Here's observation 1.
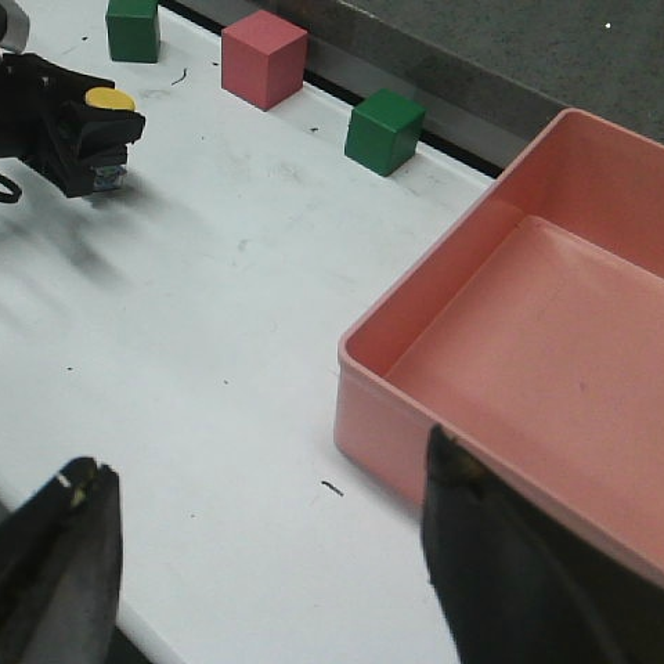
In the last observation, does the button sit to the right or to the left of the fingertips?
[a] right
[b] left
b
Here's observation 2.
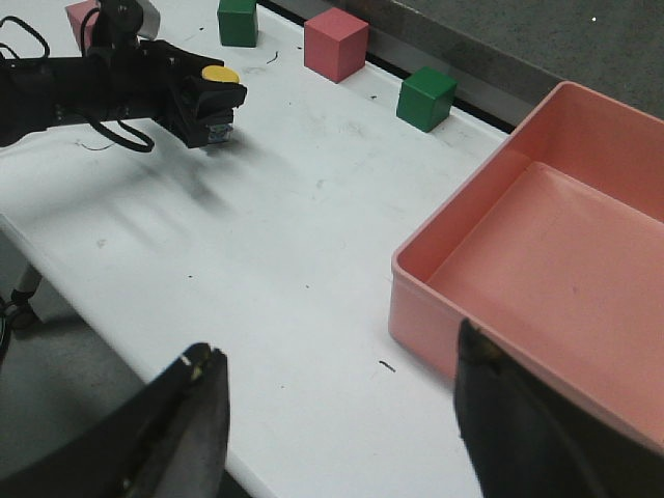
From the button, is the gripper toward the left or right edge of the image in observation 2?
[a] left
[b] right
b
